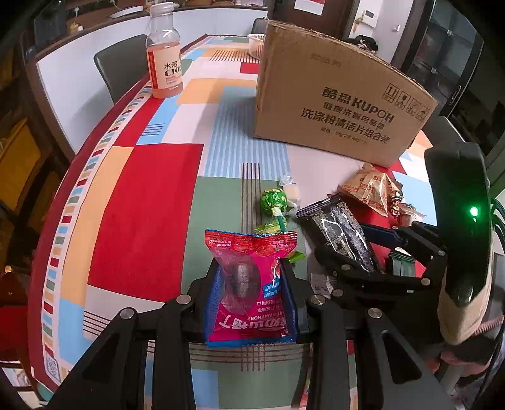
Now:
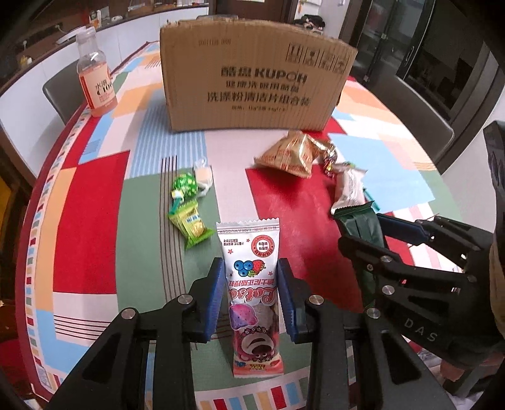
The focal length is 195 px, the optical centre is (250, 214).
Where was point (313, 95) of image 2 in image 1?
[393, 135]
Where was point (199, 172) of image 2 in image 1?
[288, 190]
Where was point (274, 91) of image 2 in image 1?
[363, 124]
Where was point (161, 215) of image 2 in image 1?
[243, 227]
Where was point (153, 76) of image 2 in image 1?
[220, 70]
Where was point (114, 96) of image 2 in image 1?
[181, 81]
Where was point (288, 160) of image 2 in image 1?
[369, 196]
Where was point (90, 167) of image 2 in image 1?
[152, 152]
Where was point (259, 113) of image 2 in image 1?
[343, 140]
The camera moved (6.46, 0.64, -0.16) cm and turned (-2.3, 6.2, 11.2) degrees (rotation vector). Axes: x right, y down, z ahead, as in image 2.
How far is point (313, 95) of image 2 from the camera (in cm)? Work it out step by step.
Same point in image 1: (393, 135)
Lens distortion: too large to triangulate
Depth by eye ~ 21.1 cm
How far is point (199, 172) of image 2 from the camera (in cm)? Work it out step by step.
Same point in image 1: (288, 190)
Lens distortion: small
With the camera's turn undone = (288, 190) rotated by (2.3, -6.2, -11.2) degrees = (261, 178)
Shift in x = 261 - 199 = 62 px
Pixels from centre = 261 - 250 = 11 px
Depth = (focal length * move right - pixels from centre * move ahead) / shift = (195 * 6.46 - 11 * (-0.16)) / 62 = (1259.7 - (-1.76)) / 62 = 1261.46 / 62 = 20.3 cm
